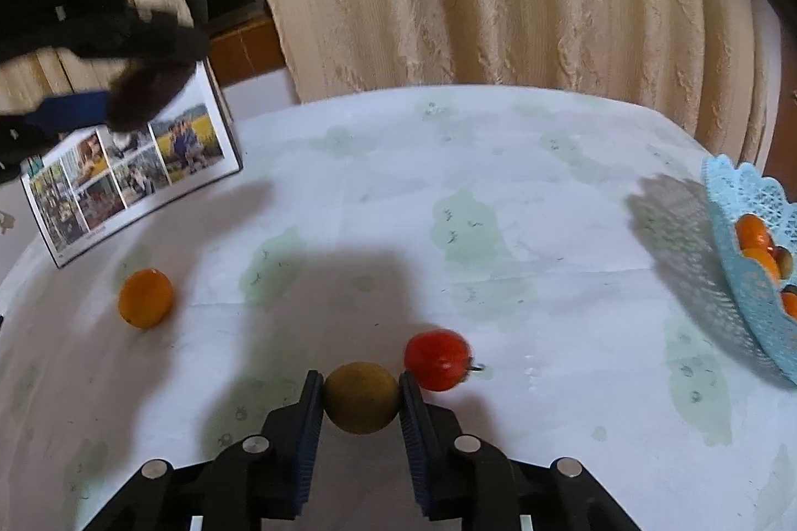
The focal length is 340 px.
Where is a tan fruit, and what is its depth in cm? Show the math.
Location: (360, 394)
Edges: (361, 362), (361, 434)
Size in pixels = 434 - 362 = 72 px
True size ≈ 2.5 cm
Depth = focal length * true size / size in pixels = 340 * 2.5 / 72 = 11.8 cm
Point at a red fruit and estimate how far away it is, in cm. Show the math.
Location: (439, 354)
Edges: (404, 360), (471, 360)
Size in pixels = 471 - 404 = 67 px
True size ≈ 2.6 cm
Depth = focal length * true size / size in pixels = 340 * 2.6 / 67 = 13.2 cm
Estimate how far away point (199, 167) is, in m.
0.32
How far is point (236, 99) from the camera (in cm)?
62.1
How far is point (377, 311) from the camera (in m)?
0.17
